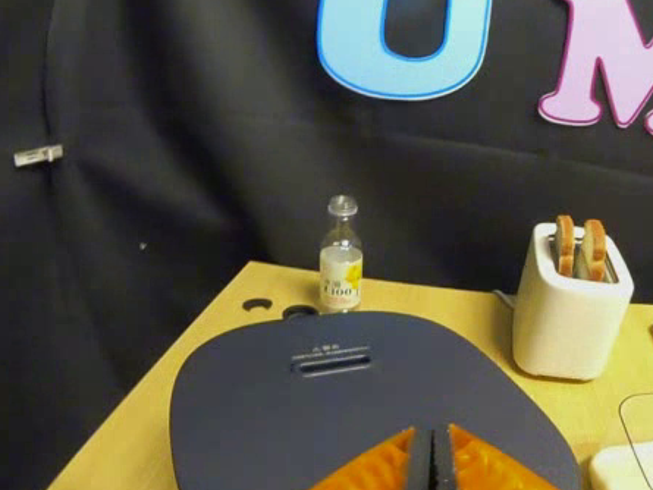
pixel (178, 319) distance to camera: 91.3 cm
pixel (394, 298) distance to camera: 73.4 cm
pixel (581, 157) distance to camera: 67.8 cm
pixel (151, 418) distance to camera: 46.6 cm
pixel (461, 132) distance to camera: 70.3 cm
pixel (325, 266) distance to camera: 66.7 cm
